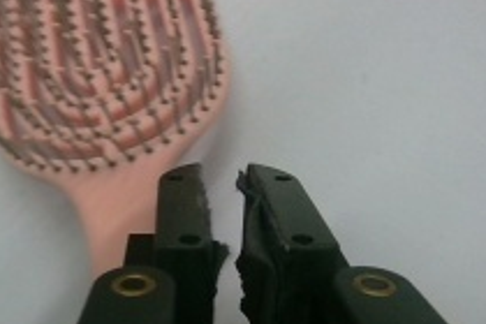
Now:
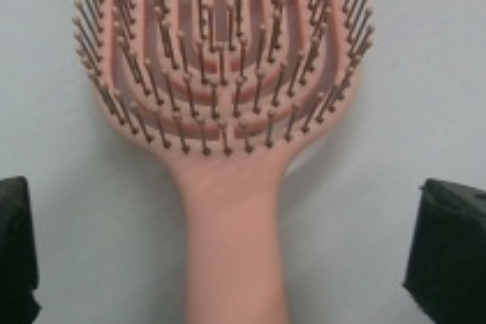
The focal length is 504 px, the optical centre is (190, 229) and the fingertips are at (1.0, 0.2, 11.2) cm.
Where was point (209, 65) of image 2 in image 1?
[88, 91]
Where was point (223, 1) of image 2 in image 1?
[92, 32]
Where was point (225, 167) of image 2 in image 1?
[111, 179]
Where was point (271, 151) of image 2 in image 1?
[152, 156]
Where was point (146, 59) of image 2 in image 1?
[33, 98]
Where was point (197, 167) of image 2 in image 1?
[87, 184]
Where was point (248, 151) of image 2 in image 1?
[131, 160]
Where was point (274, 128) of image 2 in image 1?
[153, 135]
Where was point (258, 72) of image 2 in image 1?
[133, 89]
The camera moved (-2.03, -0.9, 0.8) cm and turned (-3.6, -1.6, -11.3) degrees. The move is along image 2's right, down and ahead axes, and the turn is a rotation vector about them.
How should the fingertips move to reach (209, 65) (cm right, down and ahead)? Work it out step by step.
In image 1: (88, 91)
Lens distortion: small
Corrected for the turn = (88, 91) rotated by (3.6, 1.6, 11.3) degrees = (133, 41)
Shift in x = 133 - 209 = -76 px
Pixels from centre = 133 - 190 = -57 px
Depth = (focal length * move right - pixels from centre * move ahead) / shift = (504 * (-2.03) - (-57) * 0.8) / (-76) = (-1023.12 - (-45.6)) / (-76) = -977.52 / (-76) = 12.9 cm
Right of the camera = (x - centre x) * depth / focal length = (209 - 190) * 12.9 / 504 = 0.5 cm
Down from the camera = (y - centre y) * depth / focal length = (65 - 229) * 12.9 / 504 = -4.2 cm
Offset = (right, down, depth) - fingertips = (0.5, -4.2, 12.9) - (1.0, 0.2, 11.2) = (-0.5, -4.4, 1.7) cm
Would closing now pinch that exact spot? no
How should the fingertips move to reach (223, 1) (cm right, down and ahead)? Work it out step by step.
In image 1: (92, 32)
Lens distortion: small
Corrected for the turn = (92, 32) rotated by (3.6, 1.6, 11.3) degrees = (148, -19)
Shift in x = 148 - 223 = -75 px
Pixels from centre = 148 - 190 = -42 px
Depth = (focal length * move right - pixels from centre * move ahead) / shift = (504 * (-2.03) - (-42) * 0.8) / (-75) = (-1023.12 - (-33.6)) / (-75) = -989.52 / (-75) = 13.2 cm
Right of the camera = (x - centre x) * depth / focal length = (223 - 190) * 13.2 / 504 = 0.9 cm
Down from the camera = (y - centre y) * depth / focal length = (1 - 229) * 13.2 / 504 = -6.0 cm
Offset = (right, down, depth) - fingertips = (0.9, -6.0, 13.2) - (1.0, 0.2, 11.2) = (-0.1, -6.2, 2.0) cm
Would closing now pinch that exact spot? no
